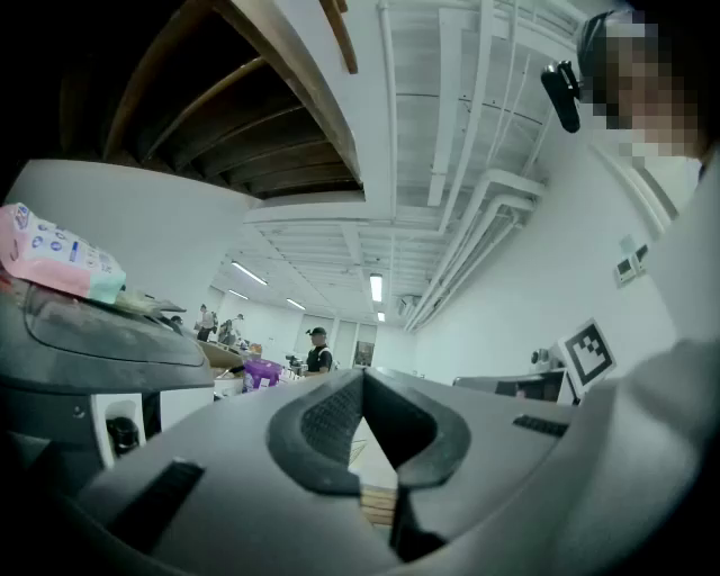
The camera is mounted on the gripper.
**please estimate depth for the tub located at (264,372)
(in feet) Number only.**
2.0

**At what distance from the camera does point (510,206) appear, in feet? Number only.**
3.5

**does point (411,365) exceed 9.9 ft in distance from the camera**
yes

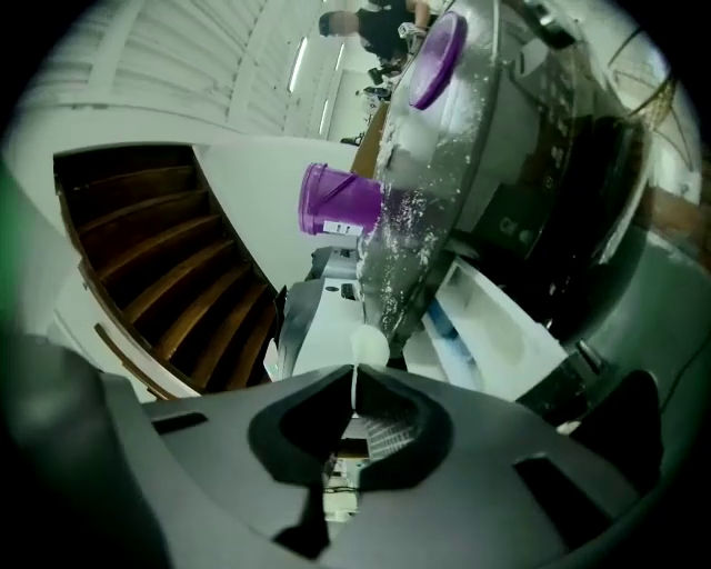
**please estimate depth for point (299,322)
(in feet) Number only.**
1.6

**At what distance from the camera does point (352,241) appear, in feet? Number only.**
5.0

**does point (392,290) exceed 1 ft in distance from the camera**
no

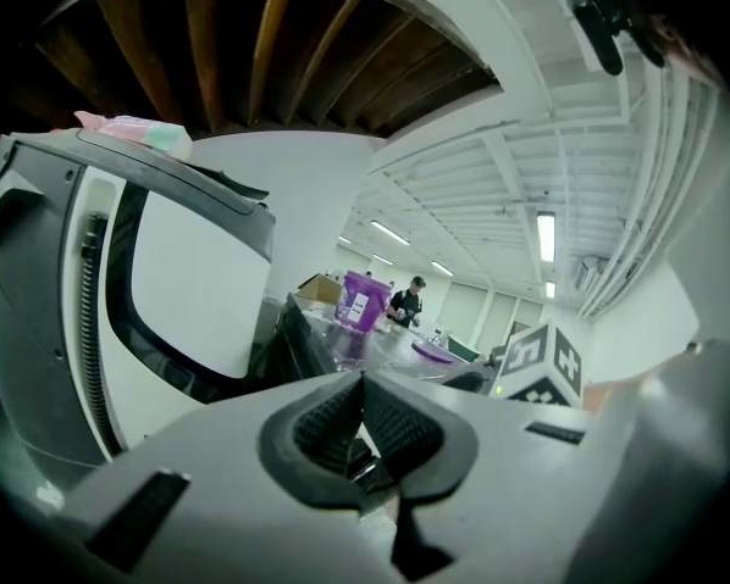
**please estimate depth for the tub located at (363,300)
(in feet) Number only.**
1.8

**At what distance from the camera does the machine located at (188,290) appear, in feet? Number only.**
0.7

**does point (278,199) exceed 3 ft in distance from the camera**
yes

